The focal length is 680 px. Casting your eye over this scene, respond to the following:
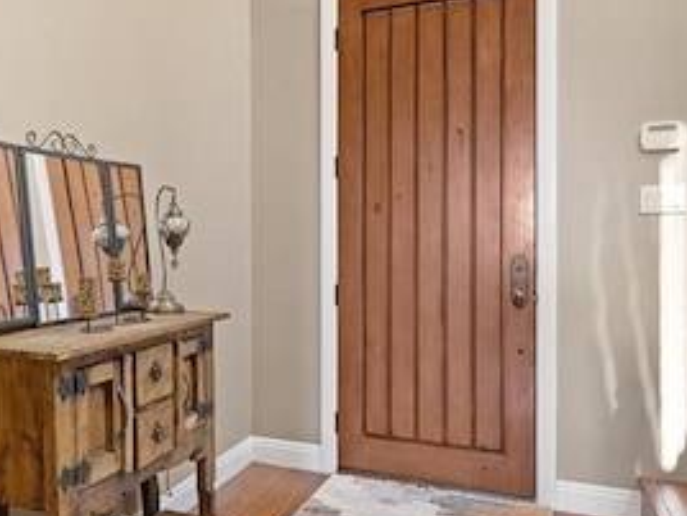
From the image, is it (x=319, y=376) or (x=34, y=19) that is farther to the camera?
(x=319, y=376)

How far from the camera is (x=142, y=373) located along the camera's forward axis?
1.98 metres

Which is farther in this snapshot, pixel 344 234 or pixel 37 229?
pixel 344 234

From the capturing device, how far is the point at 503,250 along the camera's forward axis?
319cm

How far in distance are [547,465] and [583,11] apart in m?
1.98

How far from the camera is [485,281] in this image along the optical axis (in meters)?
3.22

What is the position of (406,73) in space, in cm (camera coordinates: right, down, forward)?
(27, -89, 329)

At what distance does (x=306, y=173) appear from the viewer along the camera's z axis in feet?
11.4

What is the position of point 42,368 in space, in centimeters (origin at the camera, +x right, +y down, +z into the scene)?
(-76, 28, 161)

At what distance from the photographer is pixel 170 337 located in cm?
213

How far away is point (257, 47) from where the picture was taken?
11.5 ft

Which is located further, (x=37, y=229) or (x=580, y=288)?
(x=580, y=288)

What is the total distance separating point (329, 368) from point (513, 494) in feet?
3.27

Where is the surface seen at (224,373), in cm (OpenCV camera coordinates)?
(-61, 56, 329)

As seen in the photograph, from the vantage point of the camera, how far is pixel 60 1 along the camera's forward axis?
2080 millimetres

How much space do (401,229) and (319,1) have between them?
124 cm

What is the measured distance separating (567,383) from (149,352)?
1.92 m

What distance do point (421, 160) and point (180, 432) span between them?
5.75ft

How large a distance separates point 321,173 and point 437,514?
5.43 feet

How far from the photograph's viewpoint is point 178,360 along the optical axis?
219 cm

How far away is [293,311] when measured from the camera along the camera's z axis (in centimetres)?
353
